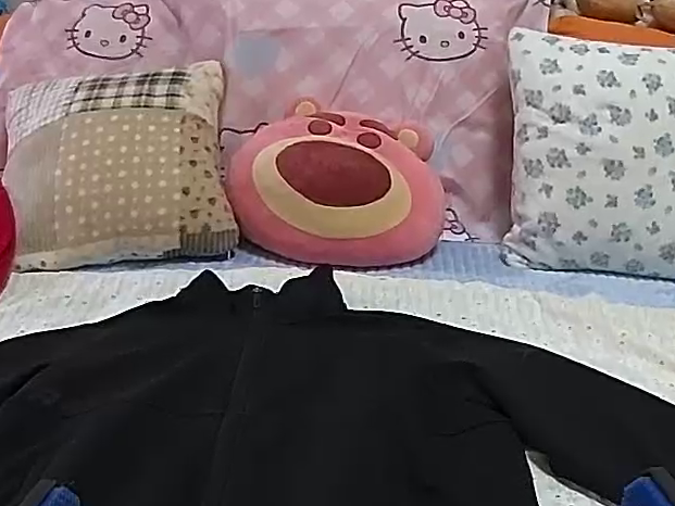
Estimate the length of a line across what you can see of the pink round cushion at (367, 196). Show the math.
True span ≈ 34.0 cm
Opposite edges: (231, 164), (443, 215)
Apparent span = sqrt((443 - 231)^2 + (215 - 164)^2) = 218 px
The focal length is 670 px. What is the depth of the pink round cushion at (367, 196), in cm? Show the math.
Depth = focal length * true span / apparent span = 670 * 34.0 / 218 = 104.5 cm
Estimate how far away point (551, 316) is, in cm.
83.7
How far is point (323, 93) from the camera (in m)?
1.13
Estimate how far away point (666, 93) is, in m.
0.96
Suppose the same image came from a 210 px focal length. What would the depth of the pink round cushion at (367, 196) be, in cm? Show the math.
Depth = focal length * true span / apparent span = 210 * 34.0 / 218 = 32.8 cm
